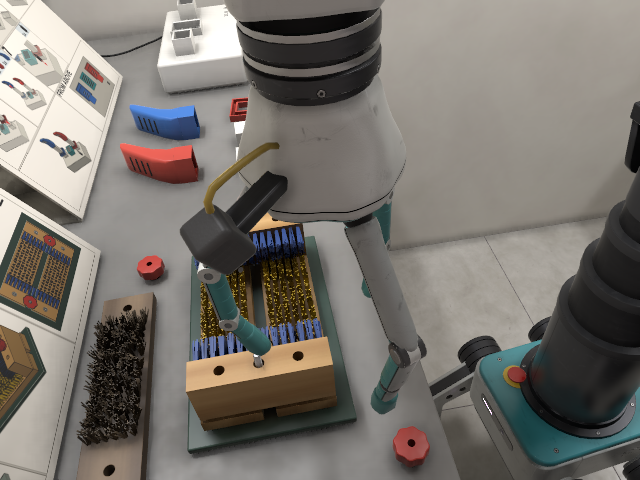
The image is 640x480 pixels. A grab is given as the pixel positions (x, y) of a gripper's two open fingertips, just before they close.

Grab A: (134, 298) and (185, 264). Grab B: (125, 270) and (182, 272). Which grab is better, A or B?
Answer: B

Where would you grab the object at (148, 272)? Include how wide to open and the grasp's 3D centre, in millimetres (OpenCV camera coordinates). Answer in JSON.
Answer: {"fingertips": [[131, 281], [173, 263]], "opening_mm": 51, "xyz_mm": [-197, 38, 599]}

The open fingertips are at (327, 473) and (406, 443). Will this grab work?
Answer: No

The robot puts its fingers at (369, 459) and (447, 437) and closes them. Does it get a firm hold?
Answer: Yes

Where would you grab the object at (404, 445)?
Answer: [[380, 444], [441, 458]]

